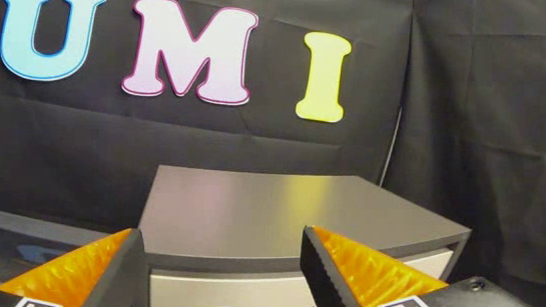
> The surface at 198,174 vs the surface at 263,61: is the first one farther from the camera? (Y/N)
N
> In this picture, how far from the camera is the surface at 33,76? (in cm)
69.2
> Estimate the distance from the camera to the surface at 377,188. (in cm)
51.5
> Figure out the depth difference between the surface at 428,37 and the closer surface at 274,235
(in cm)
63.3
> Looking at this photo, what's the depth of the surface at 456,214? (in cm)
82.1
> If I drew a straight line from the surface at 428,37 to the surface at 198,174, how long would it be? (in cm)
90.0
